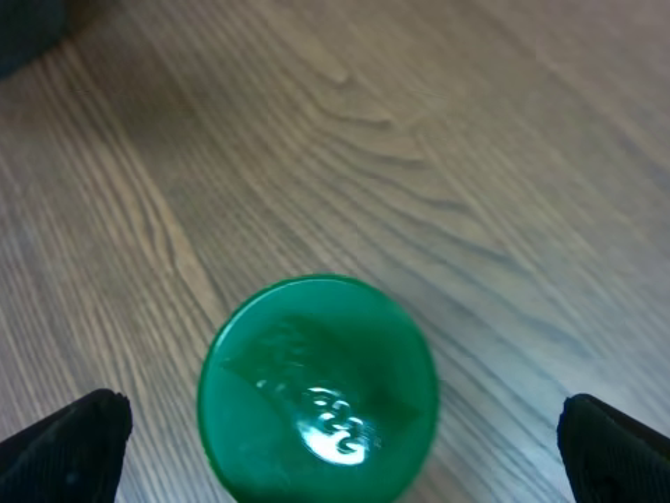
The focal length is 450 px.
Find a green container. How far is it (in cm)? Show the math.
Location: (318, 404)
Edge pixels: (198, 389), (436, 389)
Size in pixels = 436 − 198 = 238 px
Real size ≈ 6.3 cm
Depth = focal length × real size ÷ size in pixels = 450 × 6.3 ÷ 238 = 11.9 cm
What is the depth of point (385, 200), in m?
0.228
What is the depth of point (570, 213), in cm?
21.8
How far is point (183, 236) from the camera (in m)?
0.231
